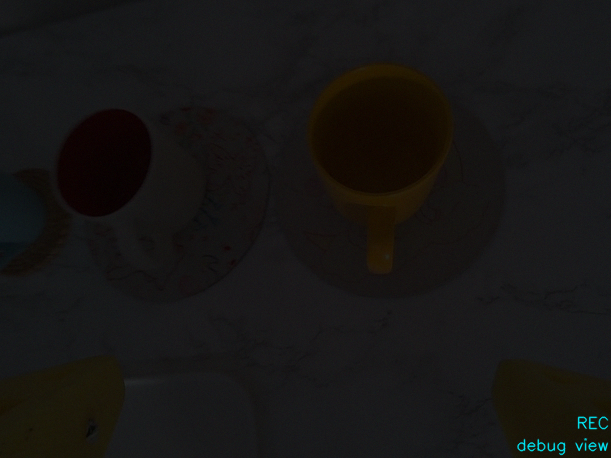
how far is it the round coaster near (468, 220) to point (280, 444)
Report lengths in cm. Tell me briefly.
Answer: Approximately 22 centimeters.
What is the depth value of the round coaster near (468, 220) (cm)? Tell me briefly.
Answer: Its depth is about 28 centimeters.
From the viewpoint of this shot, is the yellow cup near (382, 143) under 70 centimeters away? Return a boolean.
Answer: True
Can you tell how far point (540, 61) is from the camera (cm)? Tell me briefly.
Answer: Point (540, 61) sits about 30 centimeters away.
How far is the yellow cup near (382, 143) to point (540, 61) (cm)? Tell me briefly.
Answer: About 14 centimeters apart.
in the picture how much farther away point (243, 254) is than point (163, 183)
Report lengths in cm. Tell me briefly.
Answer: About 5 centimeters.
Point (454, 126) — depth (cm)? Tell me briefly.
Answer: Point (454, 126) sits about 30 centimeters away.
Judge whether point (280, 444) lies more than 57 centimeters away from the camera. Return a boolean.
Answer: False
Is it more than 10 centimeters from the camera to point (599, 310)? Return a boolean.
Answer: True
